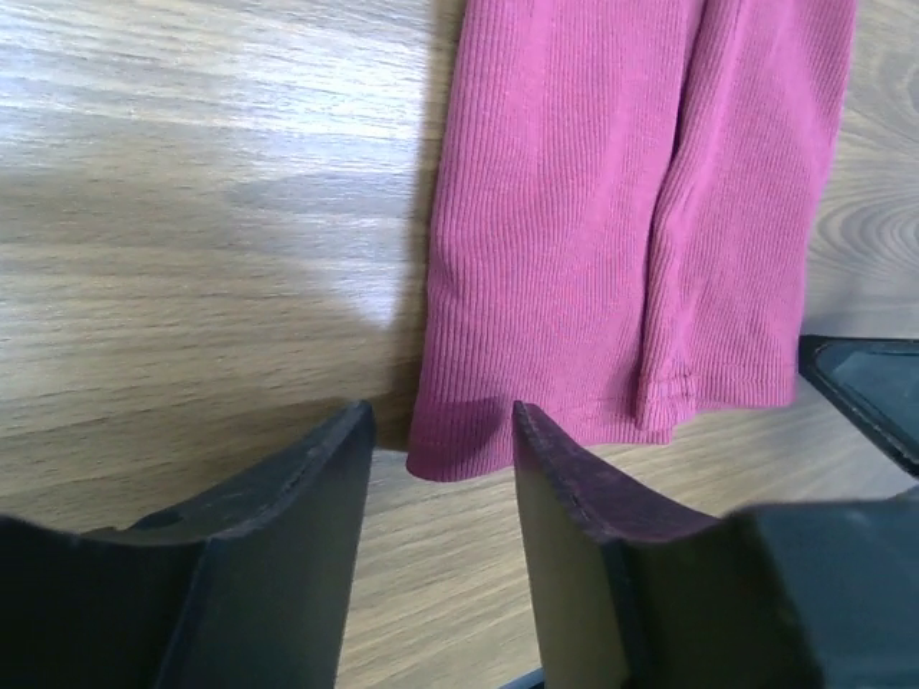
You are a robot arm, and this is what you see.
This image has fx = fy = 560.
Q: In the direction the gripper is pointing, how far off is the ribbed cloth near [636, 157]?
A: ~69 millimetres
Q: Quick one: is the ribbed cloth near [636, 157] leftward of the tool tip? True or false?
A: false
